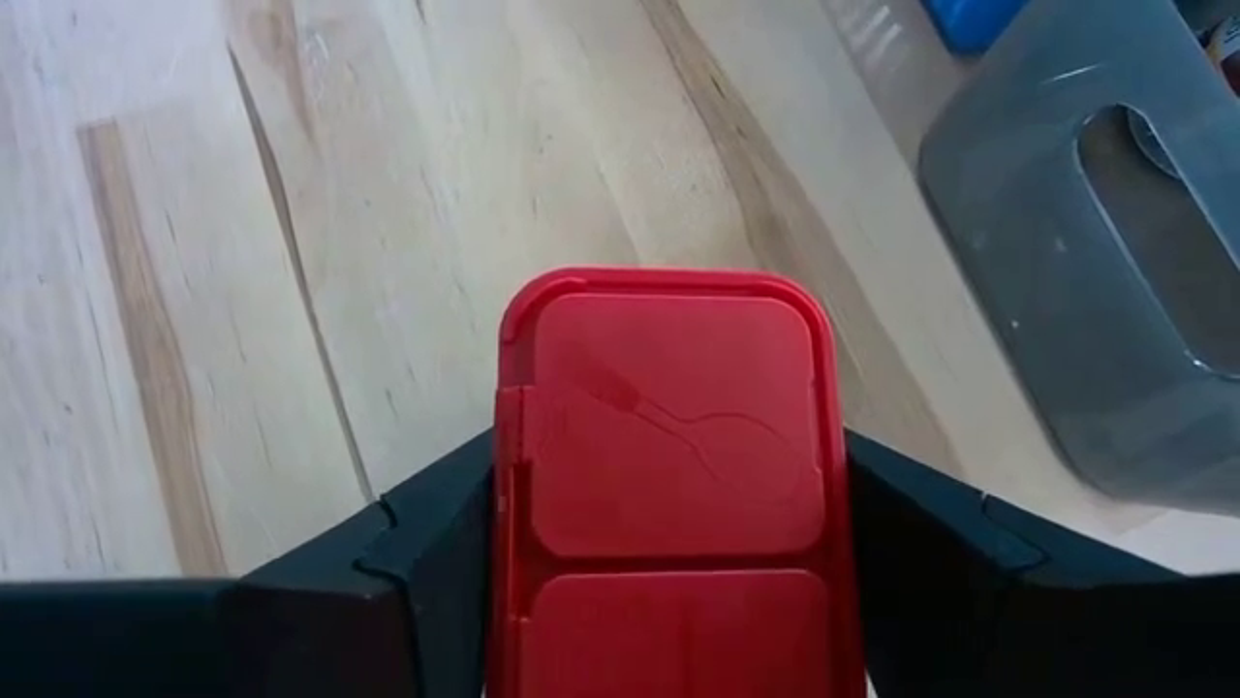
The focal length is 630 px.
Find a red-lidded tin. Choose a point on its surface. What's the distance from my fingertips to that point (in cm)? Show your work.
Where the fingertips would meet: at (678, 453), depth: about 10.9 cm
Red-lidded tin: at (667, 456), depth: about 8.1 cm
Ahead = object depth - fingertip depth = 8.1 - 10.9 = -2.8 cm
Right of the fingertips: about -0.4 cm
Down from the fingertips: about -0.4 cm
Total distance = sqrt(ahead^2 + right^2 + down^2) = sqrt((-2.8)^2 + (-0.4)^2 + (-0.4)^2) = 2.9 cm
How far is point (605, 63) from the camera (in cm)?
18.9
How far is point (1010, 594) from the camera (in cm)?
5.9
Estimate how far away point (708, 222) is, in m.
0.179
